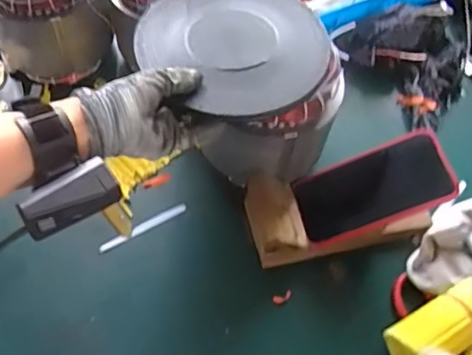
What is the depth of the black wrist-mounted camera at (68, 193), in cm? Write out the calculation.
Edge pixels: (25, 227), (114, 178)
Physical size ≈ 7.4 cm
Size in the image = √((114 - 25)² + (227 - 178)²) = 102 px
Focal length ≈ 530 px
Distance from the camera = focal length · physical size / size in the image = 530 · 7.4 / 102 = 38.5 cm
